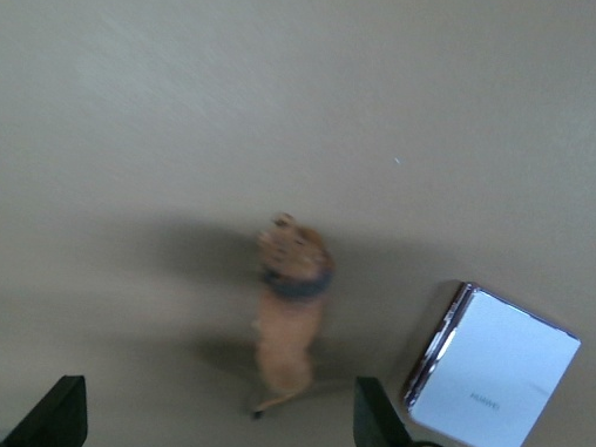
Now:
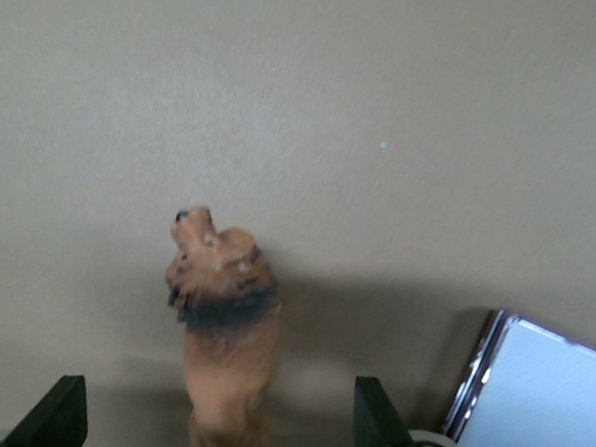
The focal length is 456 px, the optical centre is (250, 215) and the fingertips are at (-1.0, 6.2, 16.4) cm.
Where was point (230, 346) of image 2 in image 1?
[301, 308]
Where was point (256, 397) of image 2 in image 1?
[309, 342]
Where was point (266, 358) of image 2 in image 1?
[320, 315]
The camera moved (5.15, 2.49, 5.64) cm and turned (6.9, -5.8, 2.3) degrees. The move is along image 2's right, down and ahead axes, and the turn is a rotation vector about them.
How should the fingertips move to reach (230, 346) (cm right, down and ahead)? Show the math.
Same point in image 1: (301, 308)
Lens distortion: small
With the camera's turn undone = (301, 308) rotated by (-6.9, 5.8, -2.3) degrees = (356, 366)
Parallax in x = 356 - 230 = 126 px
Pixels from centre = 356 - 250 = 106 px
Depth = (focal length * move right - pixels from centre * move ahead) / parallax = (456 * 5.15 - 106 * 5.64) / 126 = (2348.4 - 597.84) / 126 = 1750.56 / 126 = 13.9 cm
Right of the camera = (x - centre x) * depth / focal length = (230 - 250) * 13.9 / 456 = -0.6 cm
Down from the camera = (y - centre y) * depth / focal length = (346 - 215) * 13.9 / 456 = 4.0 cm
From the fingertips = (right, down, depth) - fingertips = (-0.6, 4.0, 13.9) - (-1.0, 6.2, 16.4) = (0.4, -2.2, -2.5) cm
Is that point where the fingertips would close? no
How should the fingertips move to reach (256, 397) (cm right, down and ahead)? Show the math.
Same point in image 1: (309, 342)
Lens distortion: small
With the camera's turn undone = (309, 342) rotated by (-6.9, 5.8, -2.3) degrees = (367, 403)
Parallax in x = 367 - 256 = 111 px
Pixels from centre = 367 - 250 = 117 px
Depth = (focal length * move right - pixels from centre * move ahead) / parallax = (456 * 5.15 - 117 * 5.64) / 111 = (2348.4 - 659.88) / 111 = 1688.52 / 111 = 15.2 cm
Right of the camera = (x - centre x) * depth / focal length = (256 - 250) * 15.2 / 456 = 0.2 cm
Down from the camera = (y - centre y) * depth / focal length = (397 - 215) * 15.2 / 456 = 6.1 cm
From the fingertips = (right, down, depth) - fingertips = (0.2, 6.1, 15.2) - (-1.0, 6.2, 16.4) = (1.2, -0.1, -1.2) cm
Is that point where the fingertips would close? yes
